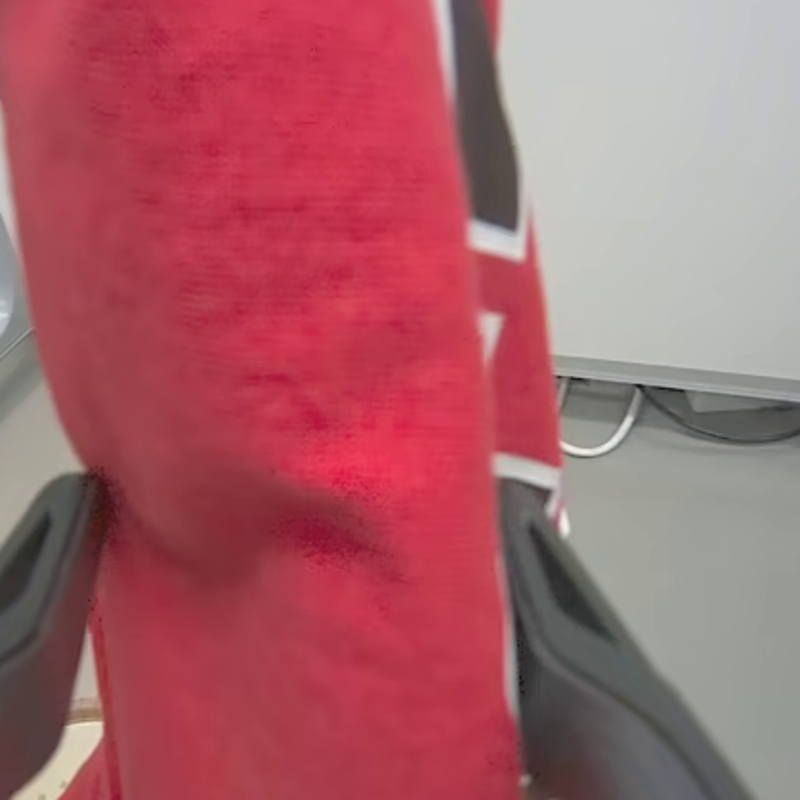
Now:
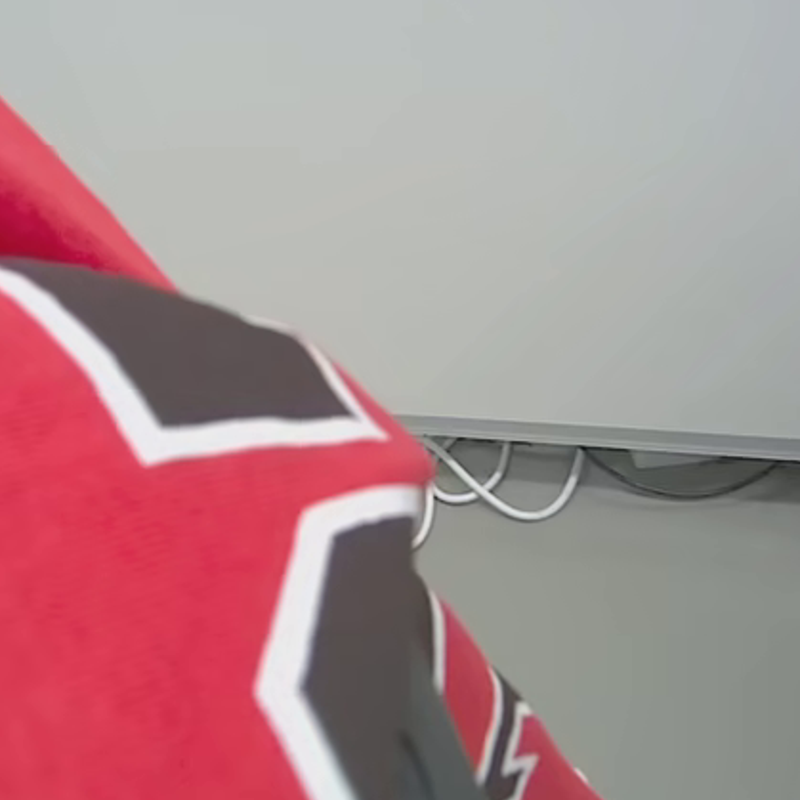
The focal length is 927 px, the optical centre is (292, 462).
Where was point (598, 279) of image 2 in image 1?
[674, 215]
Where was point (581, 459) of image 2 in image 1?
[638, 399]
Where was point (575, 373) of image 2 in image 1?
[642, 310]
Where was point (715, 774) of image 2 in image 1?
[757, 703]
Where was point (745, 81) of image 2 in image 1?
out of view
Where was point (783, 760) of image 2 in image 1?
out of view
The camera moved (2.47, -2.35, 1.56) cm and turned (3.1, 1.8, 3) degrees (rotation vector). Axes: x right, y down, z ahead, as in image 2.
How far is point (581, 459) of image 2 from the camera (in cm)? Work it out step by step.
Match in image 1: (638, 399)
Lens distortion: small
Without the rotation = (638, 399) rotated by (-3.1, -1.8, -3) degrees = (602, 433)
Shift in y = 433 - 459 = -26 px
Pixels from centre = 433 - 462 = -29 px
Depth = (focal length * move down - pixels from centre * move ahead) / shift = (927 * (-2.35) - (-29) * 1.56) / (-26) = (-2178.45 - (-45.24)) / (-26) = -2133.21 / (-26) = 82.0 cm
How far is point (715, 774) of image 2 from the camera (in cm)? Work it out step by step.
Match in image 1: (757, 703)
Lens distortion: small
Without the rotation = (757, 703) rotated by (-3.1, -1.8, -3) degrees = (741, 729)
Shift in y = 729 - 774 = -45 px
Pixels from centre = 729 - 462 = 267 px
Depth = (focal length * move down - pixels from centre * move ahead) / shift = (927 * (-2.35) - 267 * 1.56) / (-45) = (-2178.45 - 416.52) / (-45) = -2594.97 / (-45) = 57.7 cm
